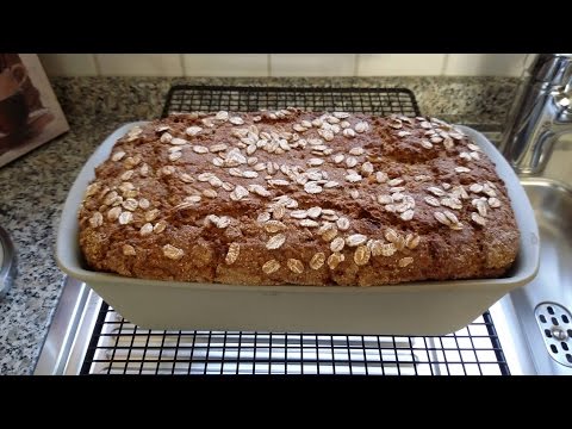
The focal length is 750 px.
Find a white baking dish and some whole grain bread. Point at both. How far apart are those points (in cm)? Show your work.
White baking dish: at (303, 298), depth ~ 46.9 cm
Whole grain bread: at (297, 201), depth ~ 48.3 cm
Gap in the image plane ~ 6.1 cm
Depth gap = 48.3 - 46.9 = 1.4 cm
Total distance = sqrt(gap in the image plane**2 + depth gap**2) = sqrt(6.1**2 + 1.4**2) = 6.3 cm
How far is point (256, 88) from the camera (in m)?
0.642
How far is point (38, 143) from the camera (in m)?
0.637
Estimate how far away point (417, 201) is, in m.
0.481
